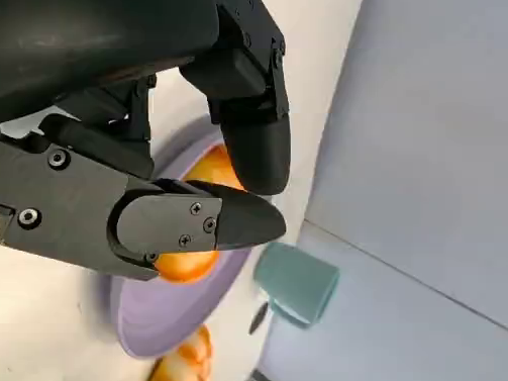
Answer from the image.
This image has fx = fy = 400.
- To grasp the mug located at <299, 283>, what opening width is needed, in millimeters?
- About 100 millimeters
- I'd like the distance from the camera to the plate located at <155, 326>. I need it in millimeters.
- About 331 millimeters
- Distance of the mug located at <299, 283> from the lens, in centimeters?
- About 49.7 centimeters
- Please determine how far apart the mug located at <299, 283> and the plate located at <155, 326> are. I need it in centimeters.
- About 22.6 centimeters
